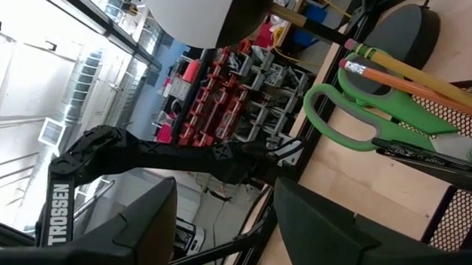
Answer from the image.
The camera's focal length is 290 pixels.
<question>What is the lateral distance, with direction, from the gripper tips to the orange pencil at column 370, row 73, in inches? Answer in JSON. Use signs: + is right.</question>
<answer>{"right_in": 4.6}</answer>
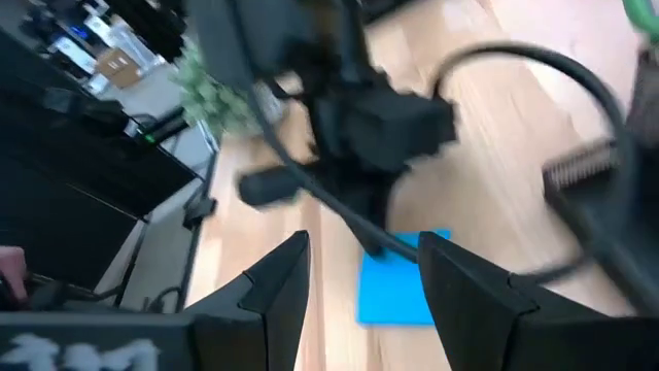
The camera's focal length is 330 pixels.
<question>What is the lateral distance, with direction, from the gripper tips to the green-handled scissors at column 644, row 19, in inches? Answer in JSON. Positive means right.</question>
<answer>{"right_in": 7.2}</answer>
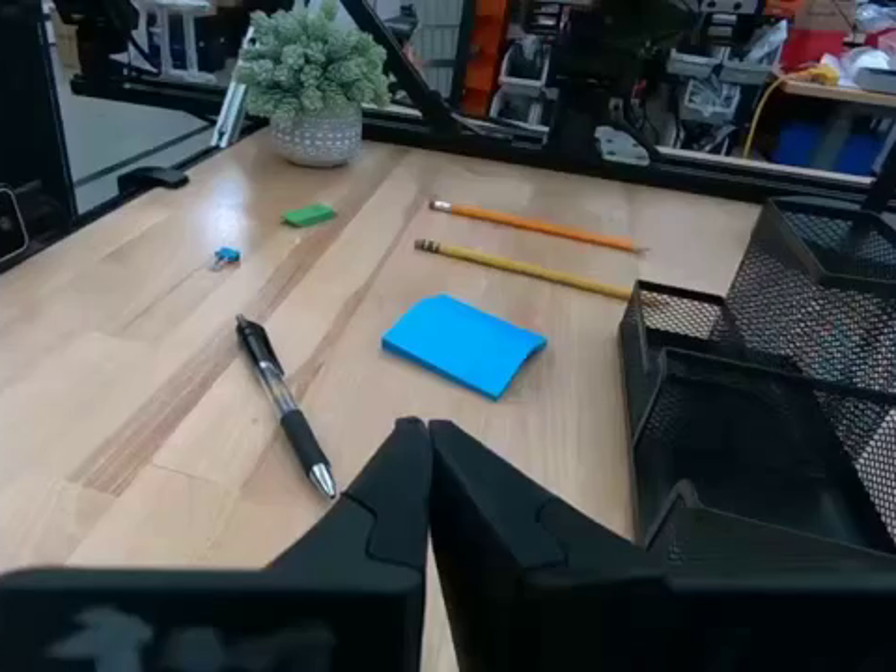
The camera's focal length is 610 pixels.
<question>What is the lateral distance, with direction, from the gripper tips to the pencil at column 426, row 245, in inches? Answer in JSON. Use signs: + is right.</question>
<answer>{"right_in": 1.5}</answer>
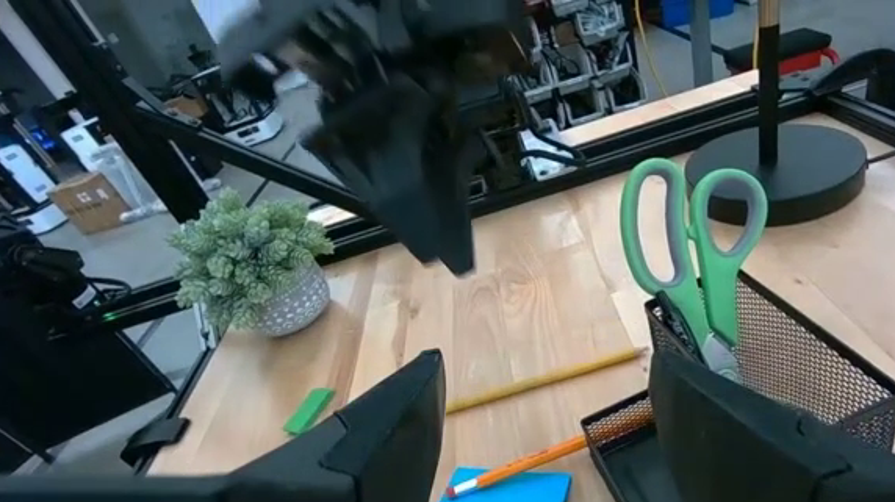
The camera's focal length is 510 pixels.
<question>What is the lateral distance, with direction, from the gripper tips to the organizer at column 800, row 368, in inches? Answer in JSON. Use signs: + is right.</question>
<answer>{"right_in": 5.1}</answer>
